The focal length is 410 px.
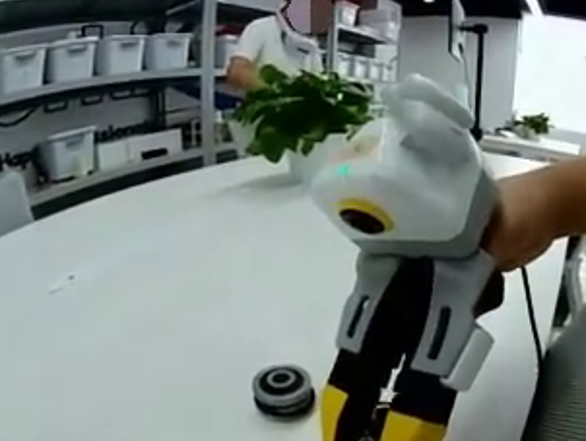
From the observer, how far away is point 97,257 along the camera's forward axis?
25.12 inches

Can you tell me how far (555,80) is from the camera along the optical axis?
4.345 metres

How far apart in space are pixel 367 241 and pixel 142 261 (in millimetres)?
462

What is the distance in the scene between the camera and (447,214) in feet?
0.560

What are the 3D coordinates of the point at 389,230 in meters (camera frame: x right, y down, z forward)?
(0.045, 0.004, 0.189)

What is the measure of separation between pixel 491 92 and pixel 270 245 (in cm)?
533.9

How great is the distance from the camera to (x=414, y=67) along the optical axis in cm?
543.1

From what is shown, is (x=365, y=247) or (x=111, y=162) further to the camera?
(x=111, y=162)

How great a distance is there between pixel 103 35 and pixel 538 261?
114.55 inches

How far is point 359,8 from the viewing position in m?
4.137

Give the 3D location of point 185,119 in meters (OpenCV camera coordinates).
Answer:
(-0.817, -0.766, 2.939)

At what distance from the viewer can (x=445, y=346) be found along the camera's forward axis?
175 mm

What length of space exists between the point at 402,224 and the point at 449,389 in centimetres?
8.1

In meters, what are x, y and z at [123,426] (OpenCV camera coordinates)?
(-0.134, 0.137, 0.258)

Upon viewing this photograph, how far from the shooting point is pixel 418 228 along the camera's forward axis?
0.591 feet

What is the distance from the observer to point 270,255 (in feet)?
1.831

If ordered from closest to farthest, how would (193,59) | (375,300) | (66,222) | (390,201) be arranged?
(390,201), (375,300), (66,222), (193,59)

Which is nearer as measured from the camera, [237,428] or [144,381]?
[237,428]

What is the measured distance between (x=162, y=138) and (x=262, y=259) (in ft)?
7.399

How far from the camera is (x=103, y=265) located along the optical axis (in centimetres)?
59.8

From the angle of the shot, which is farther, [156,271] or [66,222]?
[66,222]

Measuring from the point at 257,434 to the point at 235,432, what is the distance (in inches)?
0.60

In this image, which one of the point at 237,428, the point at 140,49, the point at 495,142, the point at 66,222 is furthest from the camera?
the point at 495,142
